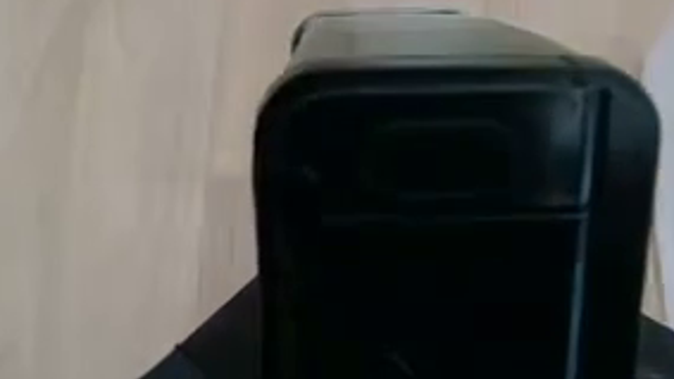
true distance the surface at 89,22 to the surface at 217,156:
7 centimeters.
distance the surface at 84,141 to the surface at 565,277:
22 centimeters.
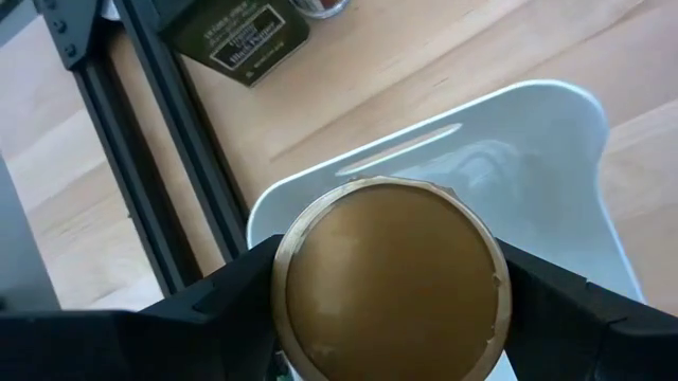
true distance the surface at 384,90 to the surface at 190,142:
13 centimeters.
distance the surface at 602,282 to the surface at 171,120:
27 centimeters.
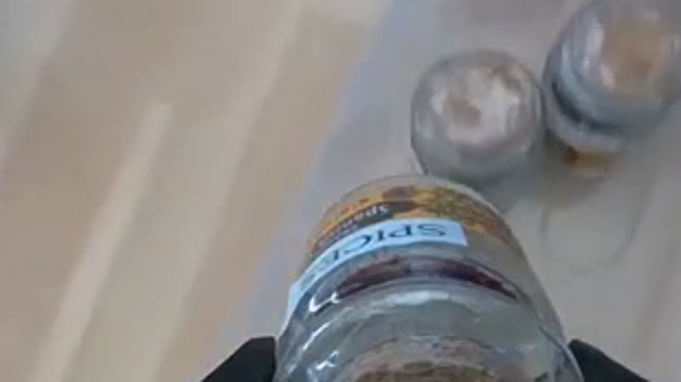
true distance the surface at 499,97 to the surface at 367,58:
9 centimeters.
distance the surface at 97,347 to the surface at 165,207:
6 centimeters.
